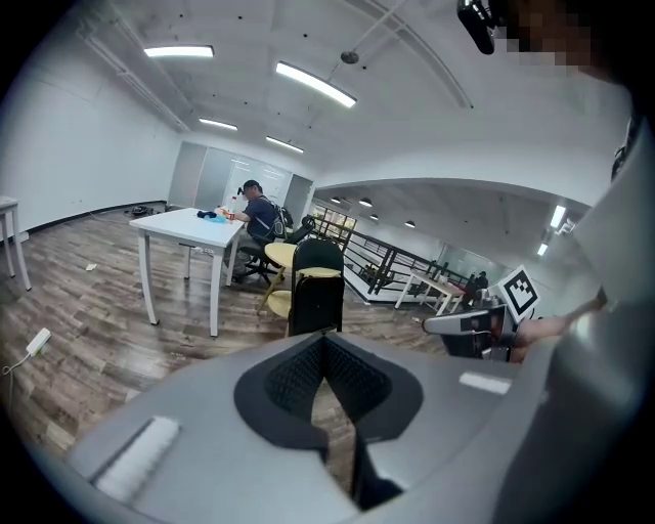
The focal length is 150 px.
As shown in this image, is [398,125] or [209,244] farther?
[398,125]

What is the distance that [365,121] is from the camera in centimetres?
290.1

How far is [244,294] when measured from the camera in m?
1.57

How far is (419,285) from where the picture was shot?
10.664 ft

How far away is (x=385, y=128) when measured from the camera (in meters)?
2.69

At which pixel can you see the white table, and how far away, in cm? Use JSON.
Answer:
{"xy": [189, 228], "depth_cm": 74.1}

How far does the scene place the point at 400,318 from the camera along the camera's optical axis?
2241 millimetres

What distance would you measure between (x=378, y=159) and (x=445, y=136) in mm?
1517

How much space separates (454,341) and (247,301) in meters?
1.67

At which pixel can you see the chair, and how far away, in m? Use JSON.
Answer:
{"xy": [318, 292], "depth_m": 0.988}

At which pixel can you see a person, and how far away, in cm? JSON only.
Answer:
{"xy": [258, 214], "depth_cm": 157.0}

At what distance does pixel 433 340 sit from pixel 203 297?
3.01 m

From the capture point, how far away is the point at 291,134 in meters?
4.42

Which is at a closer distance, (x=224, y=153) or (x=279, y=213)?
(x=279, y=213)

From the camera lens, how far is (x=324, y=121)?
3480 mm

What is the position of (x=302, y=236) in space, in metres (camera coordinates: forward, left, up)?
(1.784, 0.232, 0.252)

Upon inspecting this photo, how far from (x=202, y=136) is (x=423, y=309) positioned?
820.1cm

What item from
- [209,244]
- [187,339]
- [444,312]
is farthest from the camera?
[444,312]

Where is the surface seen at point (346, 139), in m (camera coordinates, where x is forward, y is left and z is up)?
(4.186, -0.776, 3.799)

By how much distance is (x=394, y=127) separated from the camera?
2.45 m
